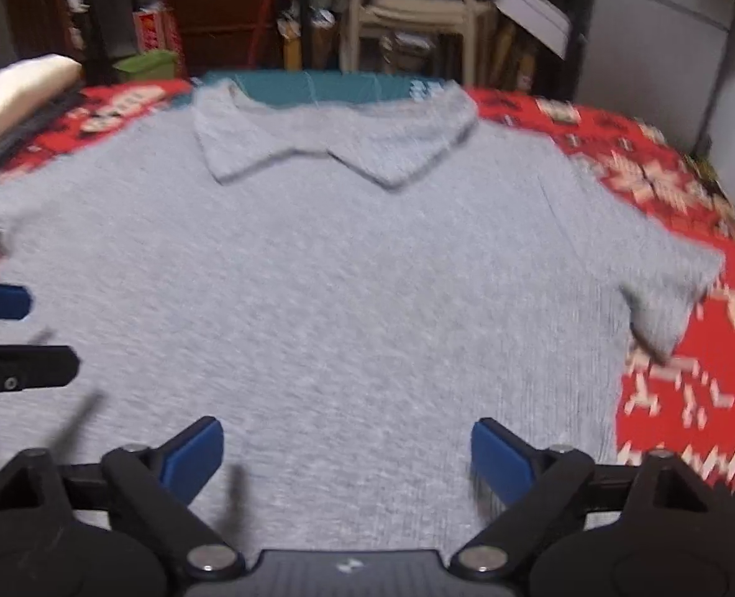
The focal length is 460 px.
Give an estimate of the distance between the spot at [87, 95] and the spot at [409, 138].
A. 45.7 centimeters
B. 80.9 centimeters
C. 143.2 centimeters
A
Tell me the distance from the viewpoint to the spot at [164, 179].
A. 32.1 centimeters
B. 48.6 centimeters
A
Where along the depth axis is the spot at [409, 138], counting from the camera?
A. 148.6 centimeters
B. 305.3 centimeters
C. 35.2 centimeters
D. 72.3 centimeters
C
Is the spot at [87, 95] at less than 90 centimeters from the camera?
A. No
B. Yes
B
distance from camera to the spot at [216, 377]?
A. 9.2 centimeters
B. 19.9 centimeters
B
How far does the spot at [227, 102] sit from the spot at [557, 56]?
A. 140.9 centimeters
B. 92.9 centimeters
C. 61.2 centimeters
A
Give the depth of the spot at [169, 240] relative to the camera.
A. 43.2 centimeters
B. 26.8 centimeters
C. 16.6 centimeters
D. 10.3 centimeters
B
